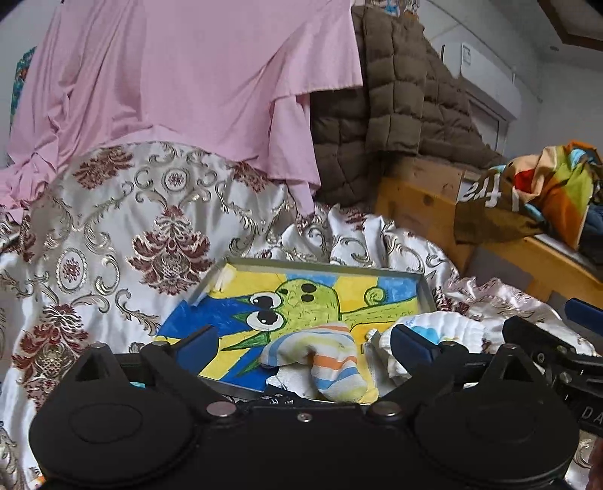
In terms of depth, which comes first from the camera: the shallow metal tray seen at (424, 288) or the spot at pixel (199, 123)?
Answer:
shallow metal tray seen at (424, 288)
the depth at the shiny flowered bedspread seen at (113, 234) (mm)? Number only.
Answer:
423
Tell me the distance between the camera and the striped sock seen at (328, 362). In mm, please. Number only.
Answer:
261
